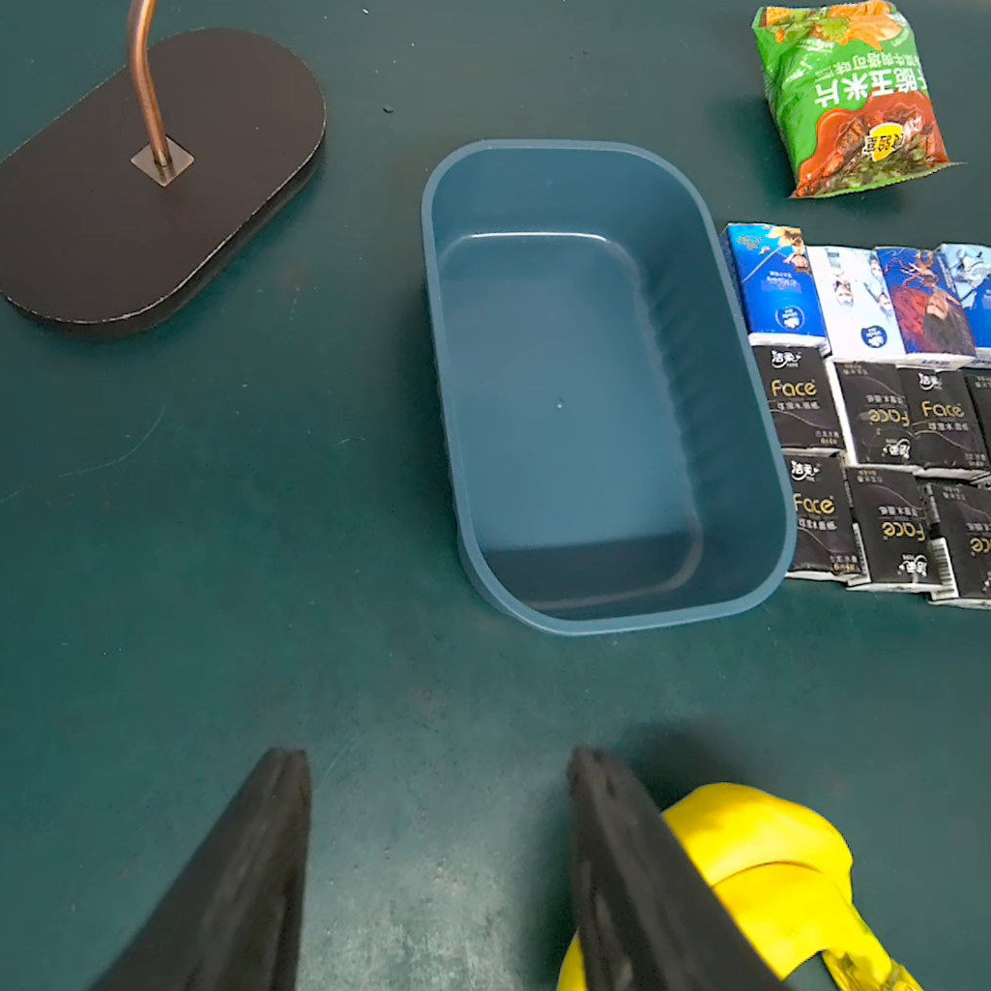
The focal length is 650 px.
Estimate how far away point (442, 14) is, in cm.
45.8
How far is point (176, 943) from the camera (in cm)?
6.2
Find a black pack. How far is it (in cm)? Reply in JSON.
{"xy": [791, 365], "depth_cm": 37.7}
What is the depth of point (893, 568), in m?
0.348
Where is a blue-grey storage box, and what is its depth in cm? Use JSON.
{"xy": [623, 499], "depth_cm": 35.5}
